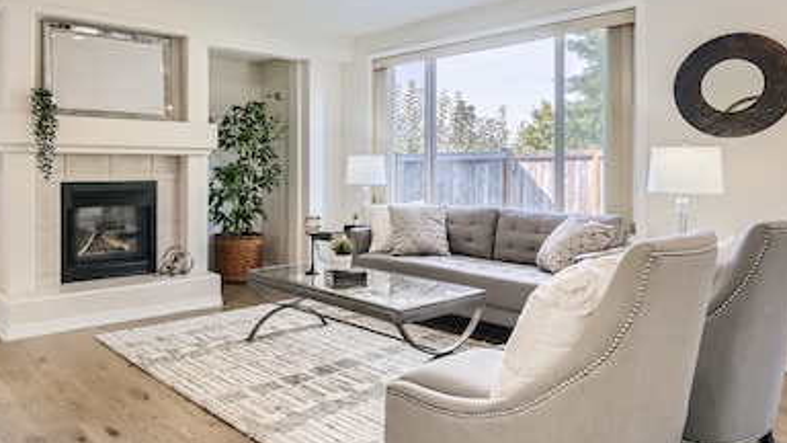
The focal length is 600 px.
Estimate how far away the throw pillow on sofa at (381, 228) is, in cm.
475.8
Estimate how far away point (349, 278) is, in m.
3.574
